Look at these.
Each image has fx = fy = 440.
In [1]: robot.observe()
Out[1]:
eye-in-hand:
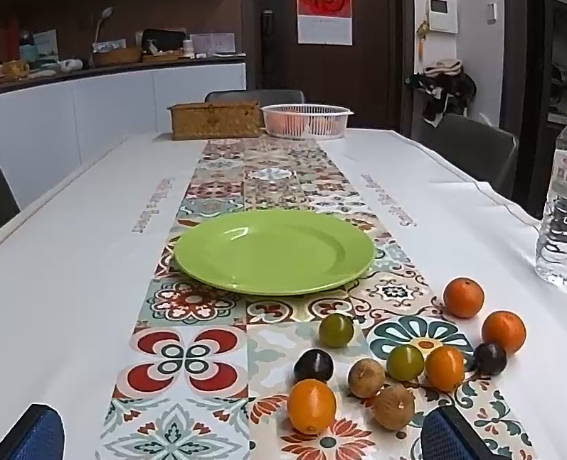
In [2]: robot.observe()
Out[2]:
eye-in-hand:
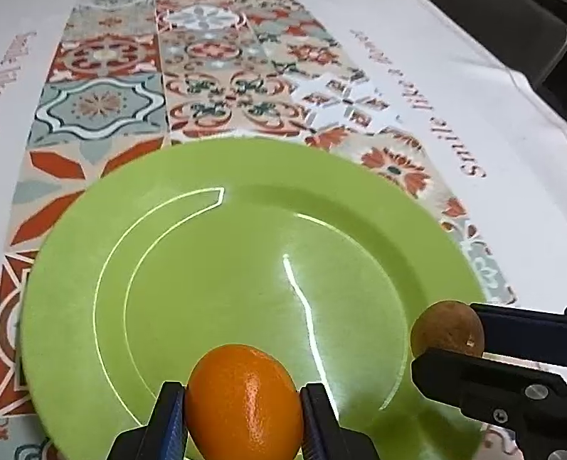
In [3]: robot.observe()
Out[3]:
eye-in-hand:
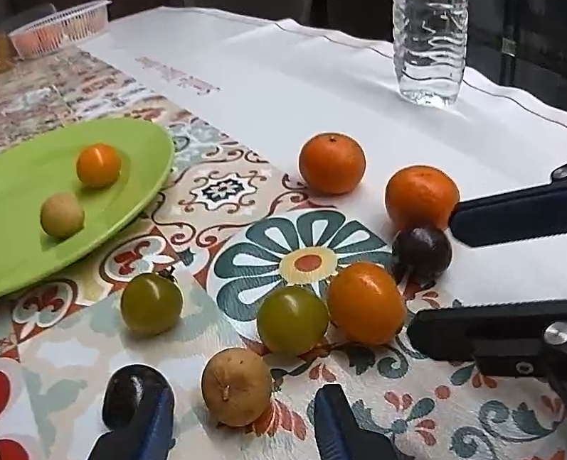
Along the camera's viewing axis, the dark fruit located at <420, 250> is 194 millimeters out.
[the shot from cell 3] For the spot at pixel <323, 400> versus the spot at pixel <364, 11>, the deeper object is the spot at pixel <364, 11>.
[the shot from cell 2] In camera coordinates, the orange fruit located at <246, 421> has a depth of 96 millimeters.
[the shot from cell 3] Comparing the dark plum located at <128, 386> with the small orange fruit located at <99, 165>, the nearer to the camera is the dark plum.
